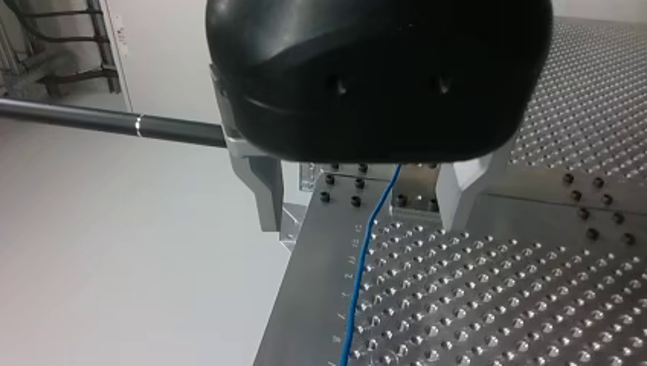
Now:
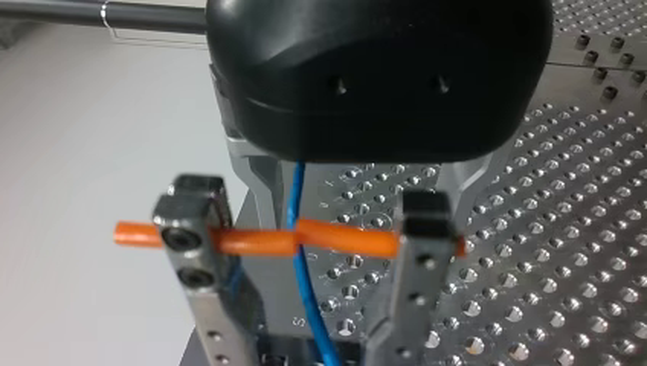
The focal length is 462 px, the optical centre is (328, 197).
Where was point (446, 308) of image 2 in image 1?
out of view
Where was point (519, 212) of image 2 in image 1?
[512, 355]
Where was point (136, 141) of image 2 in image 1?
[142, 218]
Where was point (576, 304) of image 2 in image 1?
out of view
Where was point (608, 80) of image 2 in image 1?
[590, 220]
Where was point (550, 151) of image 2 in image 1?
[539, 292]
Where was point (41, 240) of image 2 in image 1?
[39, 315]
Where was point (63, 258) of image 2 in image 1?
[58, 336]
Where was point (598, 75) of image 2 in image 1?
[581, 215]
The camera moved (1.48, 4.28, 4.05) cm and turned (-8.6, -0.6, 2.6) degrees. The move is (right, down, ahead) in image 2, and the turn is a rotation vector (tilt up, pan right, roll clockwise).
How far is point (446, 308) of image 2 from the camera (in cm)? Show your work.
Same point in image 1: out of view, so can't triangulate
Estimated depth: about 23.1 cm
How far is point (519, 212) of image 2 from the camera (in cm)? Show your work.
Same point in image 1: (512, 355)
Lens distortion: small
With the camera's turn undone = (512, 355) rotated by (8.6, 0.6, -2.6) degrees = (516, 273)
Disparity in y = 273 - 212 = 61 px
Pixels from centre = 273 - 197 = 76 px
Depth = (focal length * move down - pixels from centre * move ahead) / disparity = (462 * 4.28 - 76 * 4.05) / 61 = (1977.36 - 307.8) / 61 = 1669.56 / 61 = 27.4 cm
